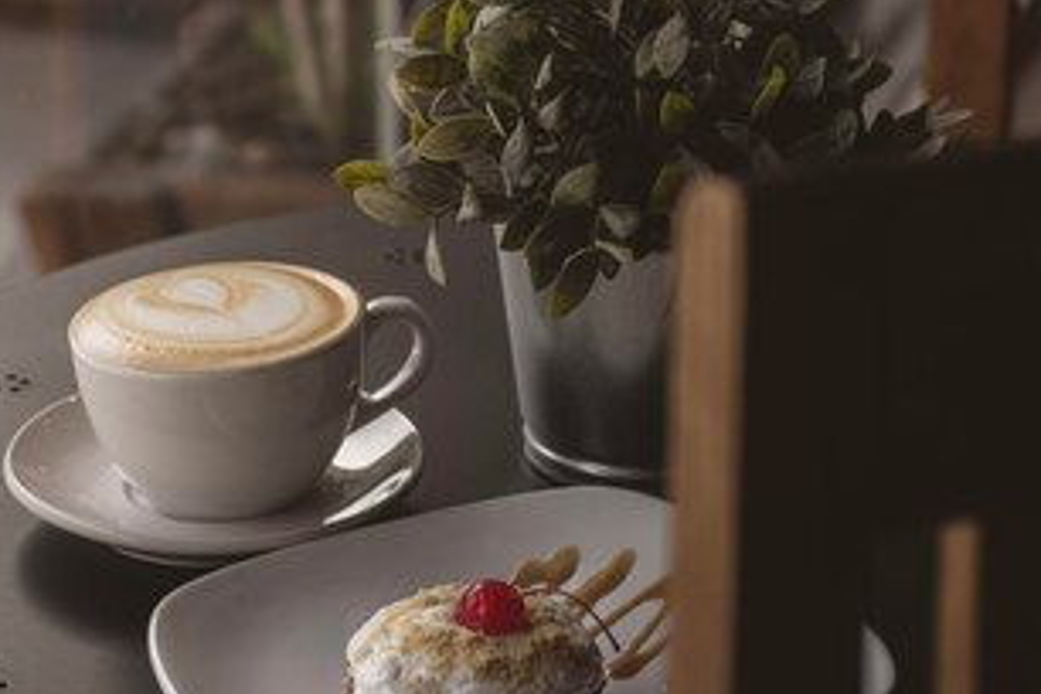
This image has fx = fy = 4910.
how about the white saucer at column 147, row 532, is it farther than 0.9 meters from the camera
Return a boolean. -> True
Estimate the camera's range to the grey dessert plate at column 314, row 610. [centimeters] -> 173.1 centimeters.
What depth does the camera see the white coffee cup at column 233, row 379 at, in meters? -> 1.752 meters.
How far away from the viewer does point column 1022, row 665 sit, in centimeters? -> 134.9 centimeters.
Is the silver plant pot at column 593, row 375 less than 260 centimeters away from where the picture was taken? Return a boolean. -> True
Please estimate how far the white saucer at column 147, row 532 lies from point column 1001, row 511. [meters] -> 0.519 meters.
